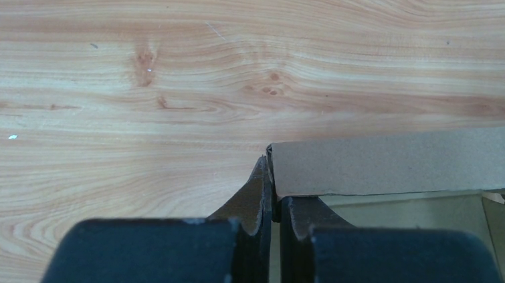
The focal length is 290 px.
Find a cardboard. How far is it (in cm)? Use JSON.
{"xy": [501, 157], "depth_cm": 9.4}
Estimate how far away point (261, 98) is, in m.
0.195
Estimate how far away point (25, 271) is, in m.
0.177
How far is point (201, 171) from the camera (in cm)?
18.7
